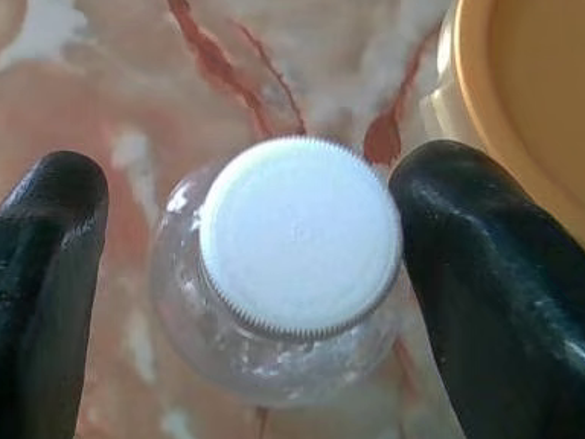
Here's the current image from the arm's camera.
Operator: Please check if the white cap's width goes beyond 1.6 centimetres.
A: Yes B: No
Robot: A
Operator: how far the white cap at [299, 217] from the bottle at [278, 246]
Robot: 0.5 centimetres
